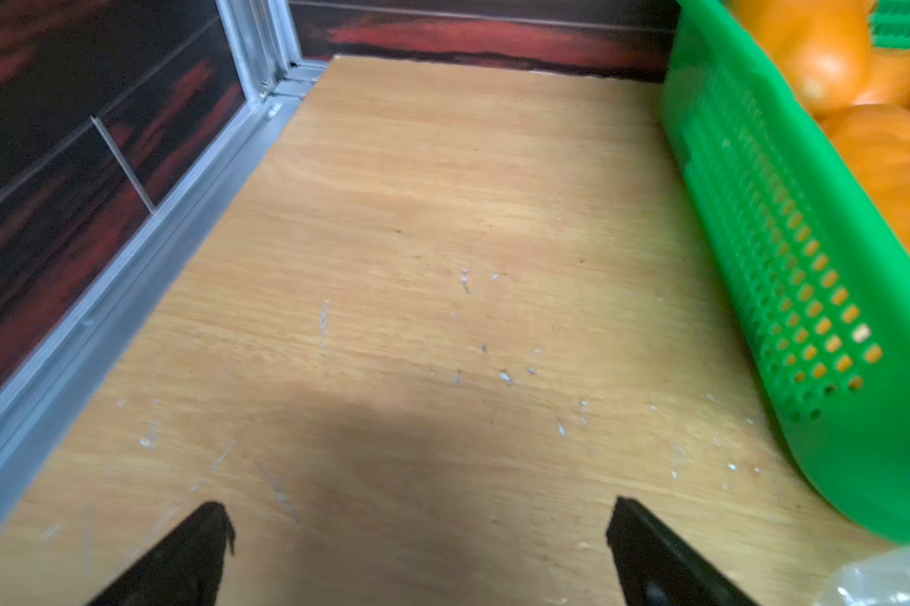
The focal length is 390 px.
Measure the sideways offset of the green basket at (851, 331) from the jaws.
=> right by 14.9 cm
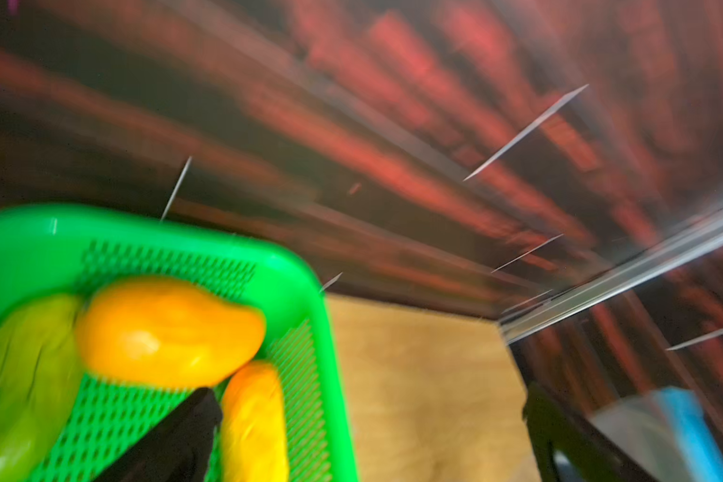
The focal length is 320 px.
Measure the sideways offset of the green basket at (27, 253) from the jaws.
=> left by 22.6 cm
